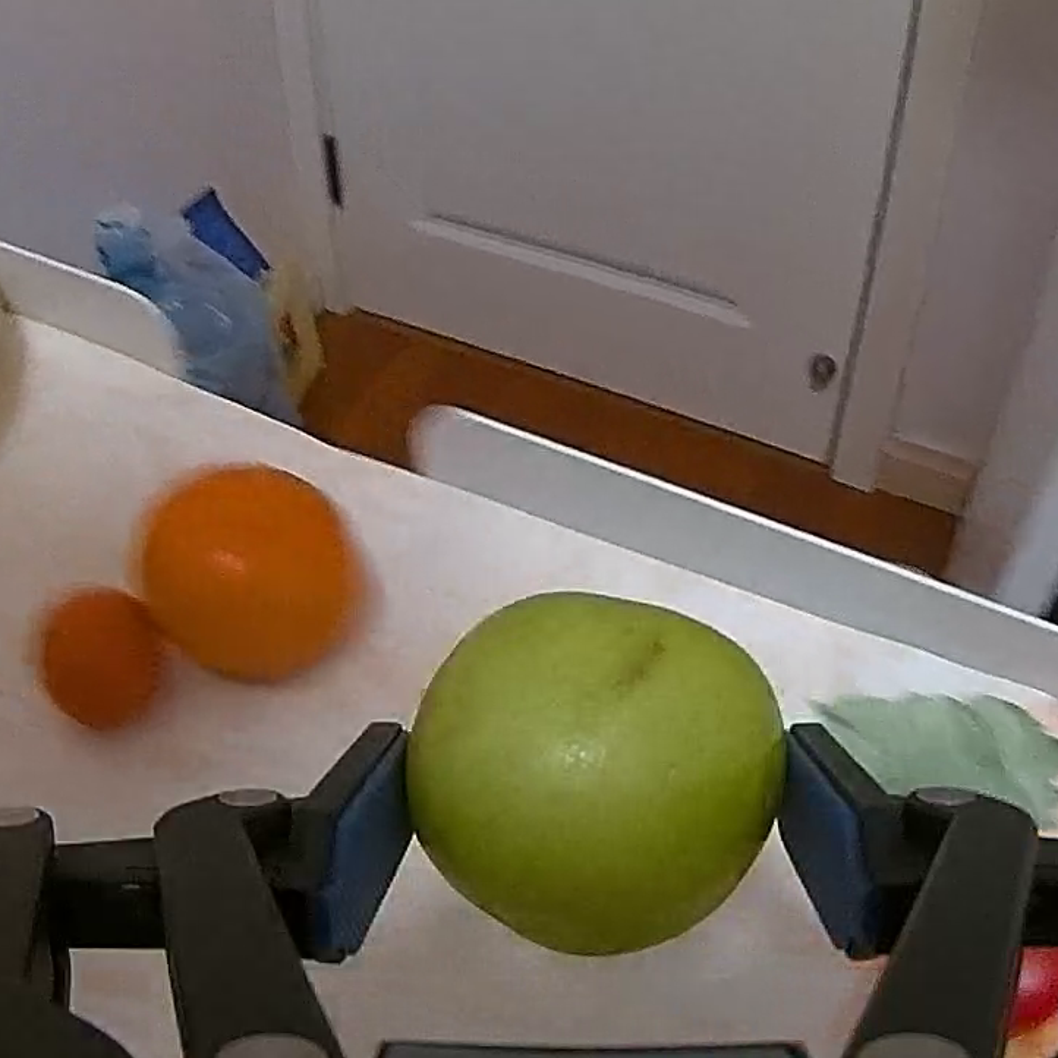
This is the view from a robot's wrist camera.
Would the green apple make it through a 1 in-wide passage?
No.
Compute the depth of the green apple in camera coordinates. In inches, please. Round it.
5
